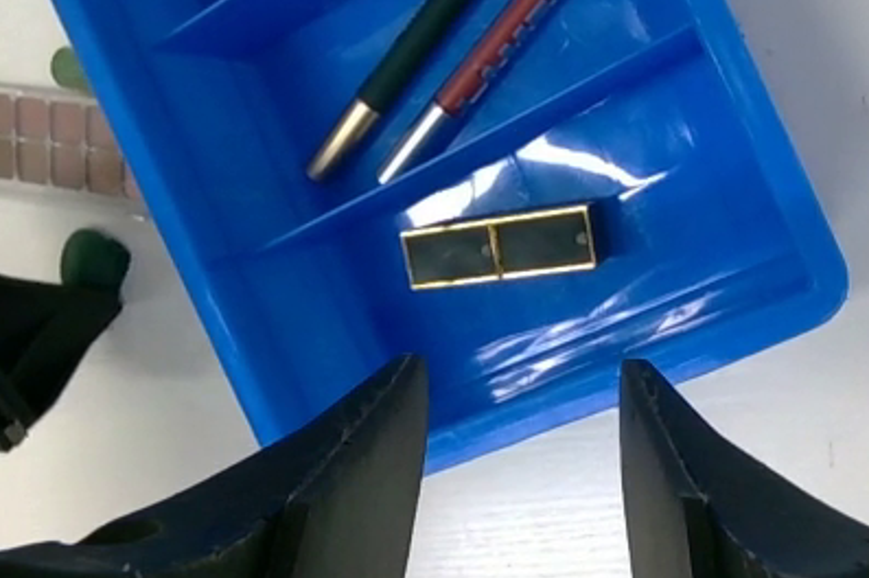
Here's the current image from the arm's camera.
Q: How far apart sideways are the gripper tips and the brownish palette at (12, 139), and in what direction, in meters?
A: 0.252 meters to the left
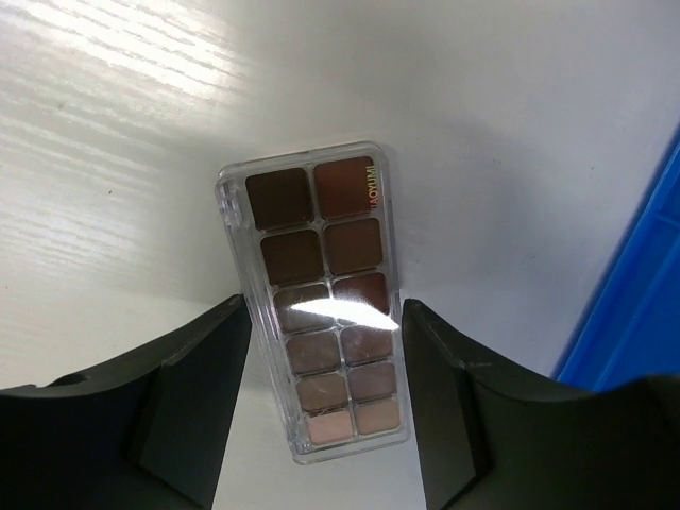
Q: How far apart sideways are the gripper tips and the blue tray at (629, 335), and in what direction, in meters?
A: 0.118 meters to the right
